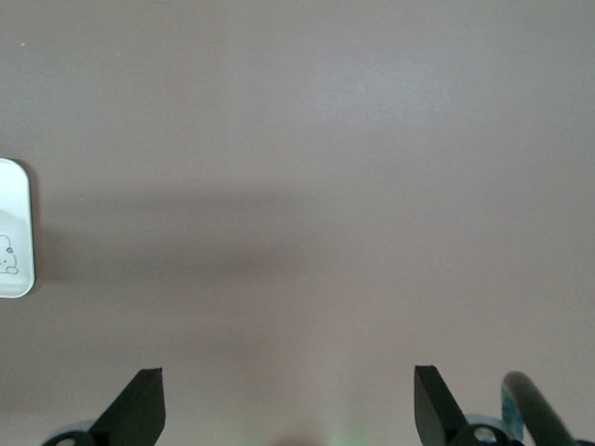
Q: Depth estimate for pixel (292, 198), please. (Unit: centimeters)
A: Pixel (292, 198) sits about 65.7 centimeters away.
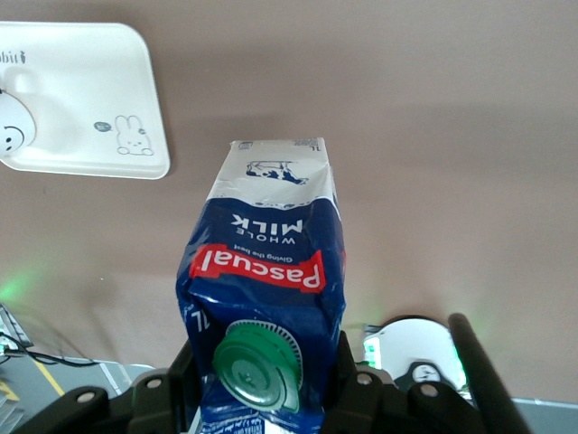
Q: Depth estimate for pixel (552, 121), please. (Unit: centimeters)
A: Pixel (552, 121) sits about 43.5 centimeters away.
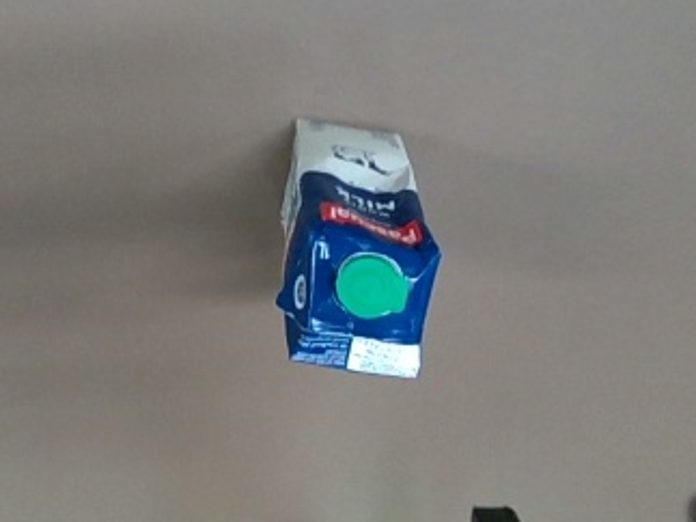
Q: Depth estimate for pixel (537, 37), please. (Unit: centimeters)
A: Pixel (537, 37) sits about 58.3 centimeters away.
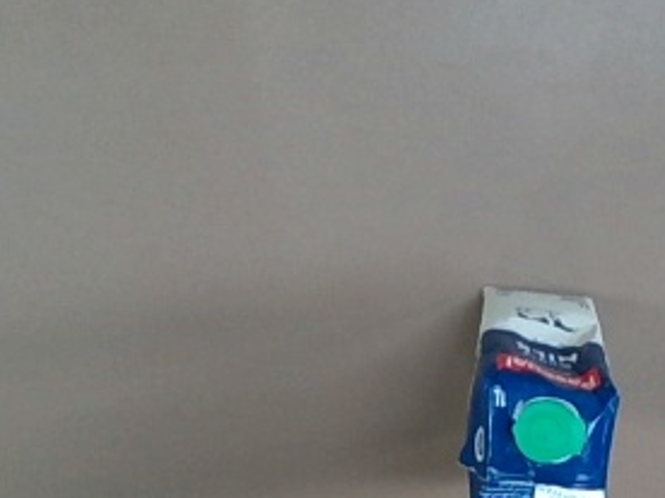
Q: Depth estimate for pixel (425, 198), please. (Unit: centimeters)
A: Pixel (425, 198) sits about 63.5 centimeters away.
